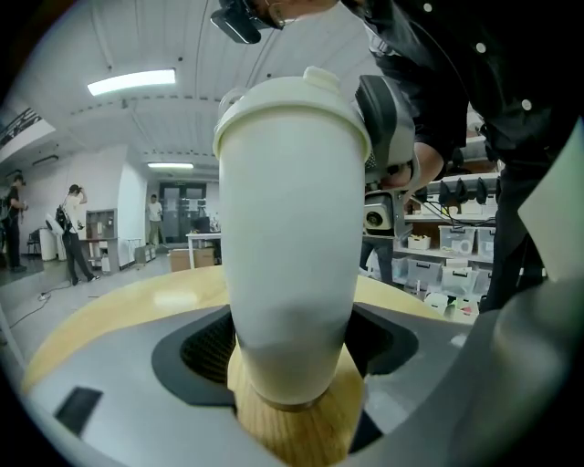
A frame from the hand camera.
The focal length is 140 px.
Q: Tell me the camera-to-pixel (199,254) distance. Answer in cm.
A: 200 cm
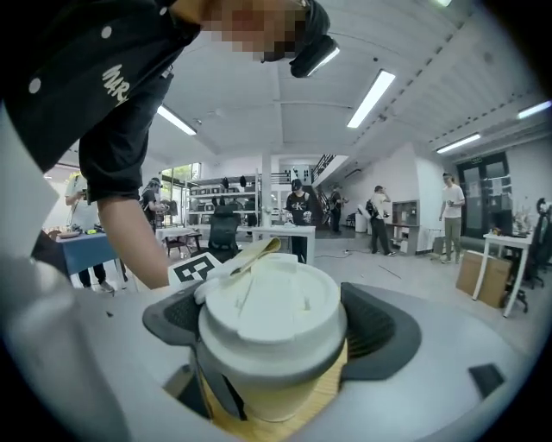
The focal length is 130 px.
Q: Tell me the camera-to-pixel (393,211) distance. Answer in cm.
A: 283 cm
